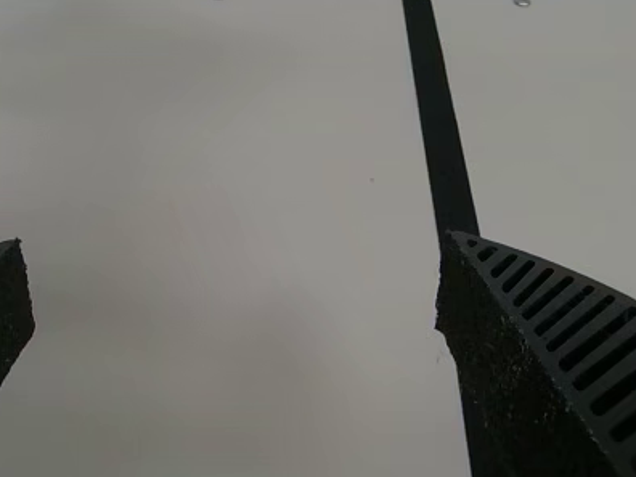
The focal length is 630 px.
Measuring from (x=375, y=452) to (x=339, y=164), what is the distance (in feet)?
0.63

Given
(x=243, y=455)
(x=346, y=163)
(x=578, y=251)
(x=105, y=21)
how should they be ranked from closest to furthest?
(x=243, y=455) → (x=578, y=251) → (x=346, y=163) → (x=105, y=21)

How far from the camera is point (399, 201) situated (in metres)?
0.39

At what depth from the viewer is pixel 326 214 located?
0.38m

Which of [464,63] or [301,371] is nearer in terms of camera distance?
[301,371]

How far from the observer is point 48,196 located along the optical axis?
379mm

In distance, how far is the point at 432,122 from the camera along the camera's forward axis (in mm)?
444

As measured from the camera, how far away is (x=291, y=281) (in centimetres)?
34.8

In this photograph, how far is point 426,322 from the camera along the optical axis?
33.7cm

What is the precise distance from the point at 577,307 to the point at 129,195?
0.33 m

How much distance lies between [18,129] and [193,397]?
0.24 metres

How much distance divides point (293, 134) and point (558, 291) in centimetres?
34.4

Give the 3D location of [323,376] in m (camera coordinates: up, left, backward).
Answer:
(-0.069, -0.002, -0.312)

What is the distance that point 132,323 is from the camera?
0.32 m

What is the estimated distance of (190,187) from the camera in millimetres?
391

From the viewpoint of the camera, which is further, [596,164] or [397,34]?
[397,34]

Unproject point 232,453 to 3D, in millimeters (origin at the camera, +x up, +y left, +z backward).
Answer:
(-98, 39, -283)

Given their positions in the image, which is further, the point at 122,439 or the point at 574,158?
the point at 574,158

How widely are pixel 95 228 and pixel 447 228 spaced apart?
20.8 centimetres

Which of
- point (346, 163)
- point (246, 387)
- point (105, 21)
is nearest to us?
point (246, 387)

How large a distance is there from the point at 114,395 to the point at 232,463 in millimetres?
67

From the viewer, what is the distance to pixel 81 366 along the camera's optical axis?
306mm

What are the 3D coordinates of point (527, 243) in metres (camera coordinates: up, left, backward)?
(-0.003, -0.122, -0.378)
